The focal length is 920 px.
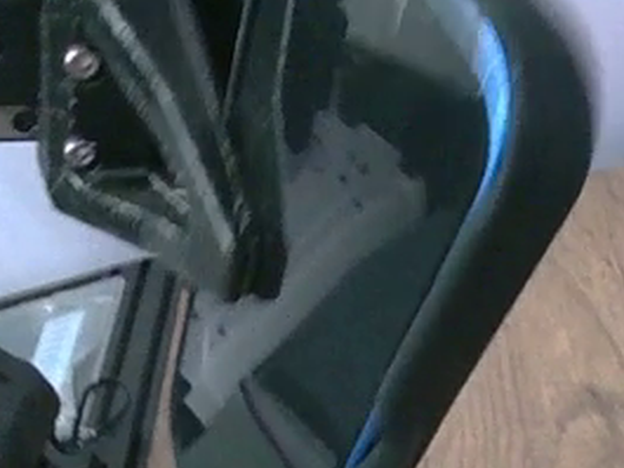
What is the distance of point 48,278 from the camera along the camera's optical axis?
0.82m

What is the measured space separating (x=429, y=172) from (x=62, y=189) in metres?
0.13

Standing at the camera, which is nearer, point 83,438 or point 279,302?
point 279,302

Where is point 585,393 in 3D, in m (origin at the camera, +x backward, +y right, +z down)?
(-0.501, 0.152, 0.089)

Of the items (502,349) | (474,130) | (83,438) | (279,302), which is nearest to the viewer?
(474,130)

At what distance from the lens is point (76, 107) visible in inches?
7.84

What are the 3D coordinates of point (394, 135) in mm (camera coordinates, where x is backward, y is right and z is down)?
(-115, 10, -12)

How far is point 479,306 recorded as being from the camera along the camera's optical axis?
10.8 centimetres

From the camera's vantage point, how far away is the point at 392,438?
12.4 centimetres

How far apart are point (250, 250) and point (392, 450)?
0.05 metres

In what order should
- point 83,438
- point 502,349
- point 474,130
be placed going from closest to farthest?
1. point 474,130
2. point 502,349
3. point 83,438

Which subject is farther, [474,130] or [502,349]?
[502,349]

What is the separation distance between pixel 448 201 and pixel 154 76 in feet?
0.28

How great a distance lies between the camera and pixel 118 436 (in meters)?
0.61

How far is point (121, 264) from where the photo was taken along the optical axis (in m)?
0.81

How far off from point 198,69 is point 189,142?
1.7 centimetres

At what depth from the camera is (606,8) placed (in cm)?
66.1

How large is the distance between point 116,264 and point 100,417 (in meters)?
0.20

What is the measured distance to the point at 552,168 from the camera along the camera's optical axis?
0.315ft

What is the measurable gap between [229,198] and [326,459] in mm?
51

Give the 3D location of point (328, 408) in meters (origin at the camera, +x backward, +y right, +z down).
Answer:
(-0.135, 0.002, 0.026)

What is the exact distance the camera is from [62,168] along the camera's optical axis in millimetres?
210

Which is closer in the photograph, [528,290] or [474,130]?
[474,130]
